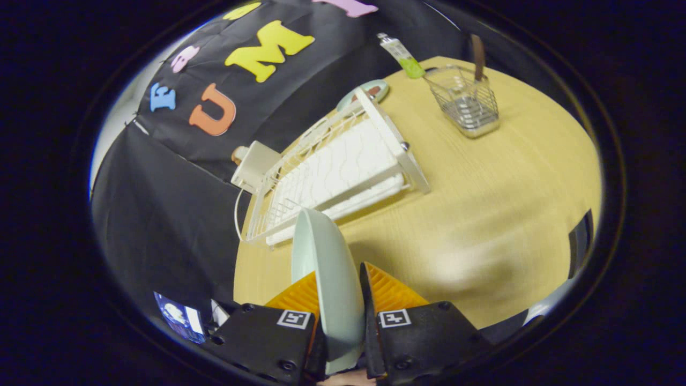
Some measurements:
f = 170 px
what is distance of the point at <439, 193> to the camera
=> 20 cm
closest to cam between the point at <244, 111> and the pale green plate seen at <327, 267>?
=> The pale green plate seen at <327, 267>
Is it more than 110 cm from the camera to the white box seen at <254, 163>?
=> No
